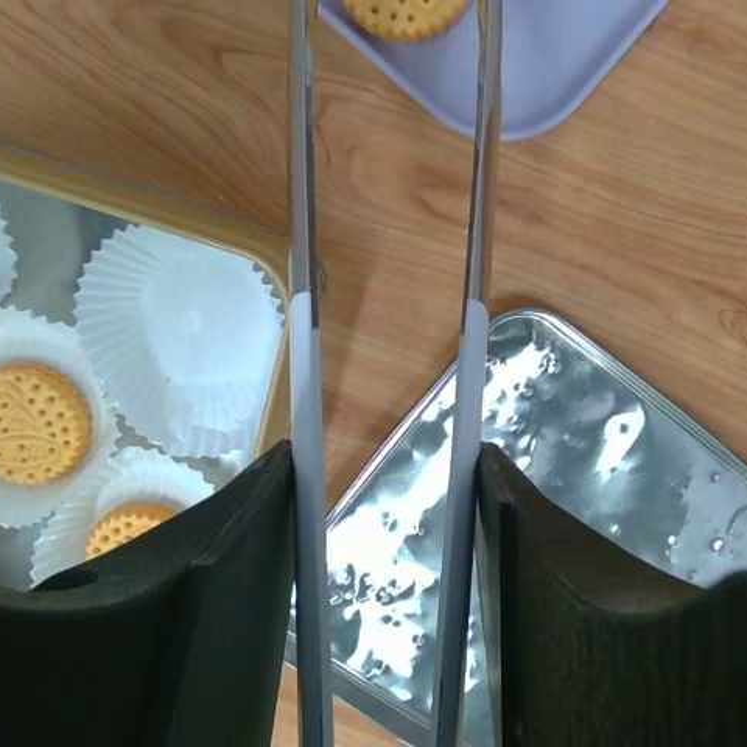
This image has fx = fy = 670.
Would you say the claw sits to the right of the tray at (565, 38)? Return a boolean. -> false
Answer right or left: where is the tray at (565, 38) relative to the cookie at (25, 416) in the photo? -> right
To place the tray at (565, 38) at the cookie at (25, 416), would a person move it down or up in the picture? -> down
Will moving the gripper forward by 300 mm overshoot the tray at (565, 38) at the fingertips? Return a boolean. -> true
